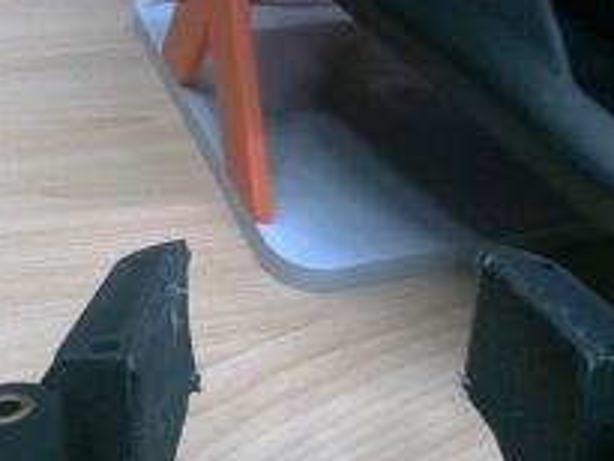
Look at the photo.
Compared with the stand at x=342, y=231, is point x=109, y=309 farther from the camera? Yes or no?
no
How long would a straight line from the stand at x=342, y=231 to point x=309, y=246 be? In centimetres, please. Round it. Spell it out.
two centimetres
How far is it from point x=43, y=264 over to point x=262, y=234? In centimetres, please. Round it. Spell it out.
eight centimetres
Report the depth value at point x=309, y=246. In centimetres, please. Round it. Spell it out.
twenty-five centimetres
